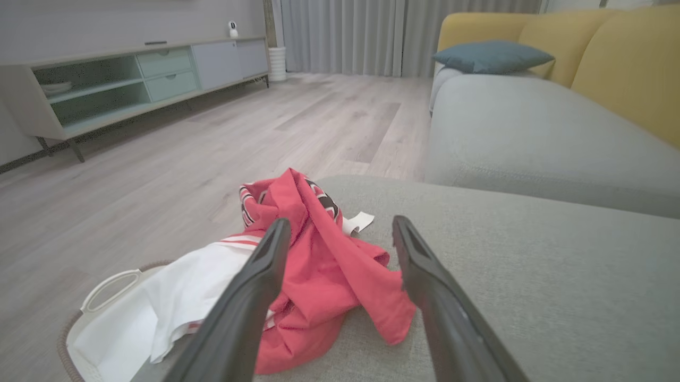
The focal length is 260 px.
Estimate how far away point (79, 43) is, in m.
1.489
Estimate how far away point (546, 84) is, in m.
1.137
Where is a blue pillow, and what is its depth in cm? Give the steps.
Position in the image: (496, 56)
Endpoints: (434, 57), (553, 57)
Apparent size = 553 - 434 = 119 px
Actual size: about 63.6 cm
Distance from the camera = focal length * actual size / apparent size = 260 * 63.6 / 119 = 139.0 cm
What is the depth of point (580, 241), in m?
0.276
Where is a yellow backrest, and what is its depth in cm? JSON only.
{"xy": [558, 33], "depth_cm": 138.8}
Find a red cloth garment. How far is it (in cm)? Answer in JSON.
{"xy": [338, 279], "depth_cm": 21.4}
